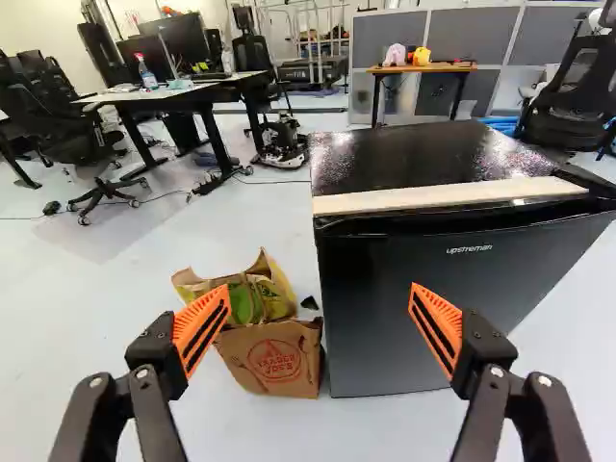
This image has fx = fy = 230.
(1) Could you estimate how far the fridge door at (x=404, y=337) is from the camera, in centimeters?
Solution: 51.5
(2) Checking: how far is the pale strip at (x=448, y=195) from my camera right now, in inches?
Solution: 13.3
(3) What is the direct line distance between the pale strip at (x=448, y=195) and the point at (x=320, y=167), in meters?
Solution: 0.231
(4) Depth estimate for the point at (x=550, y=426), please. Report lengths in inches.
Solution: 3.2
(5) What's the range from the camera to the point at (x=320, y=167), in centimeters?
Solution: 45.2
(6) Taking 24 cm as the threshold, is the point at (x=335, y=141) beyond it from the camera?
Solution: yes
